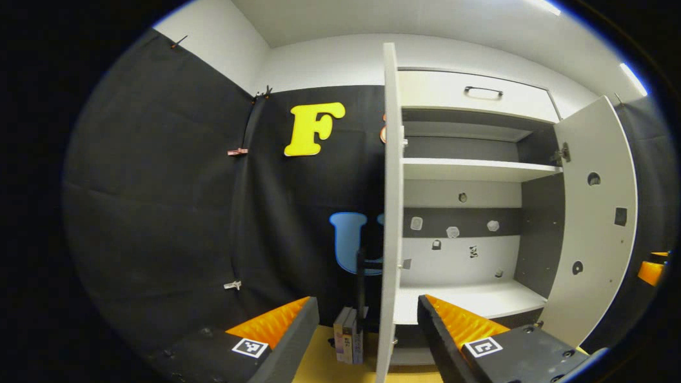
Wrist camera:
Prompt: depth of the dark handle @ (485, 90)
Answer in centimeters. Tell me briefly.
Response: The camera sees the dark handle @ (485, 90) at a depth of 29.4cm.

Prompt: Which one is closer to the lens, point (227, 255) or point (491, 302), in this image? Tell me briefly.
Response: Depth-wise, of point (227, 255) and point (491, 302), the nearer is point (491, 302).

Prompt: Which lies at the greater depth: point (305, 122) or point (509, 286)? Tell me briefly.
Response: Of point (305, 122) and point (509, 286), the more distant from the viewpoint is point (305, 122).

Prompt: I need the actual distance from point (305, 122) to the dark handle @ (485, 90), not the on-screen one. Answer in centimeters. Tell me briefly.
Response: The direct distance between point (305, 122) and the dark handle @ (485, 90) works out to 69.9cm.

Prompt: How far from the camera would you say point (319, 113) is (centimeters)? Tell me briefly.
Response: Relative to the camera, point (319, 113) sits at a depth of 81.6cm.

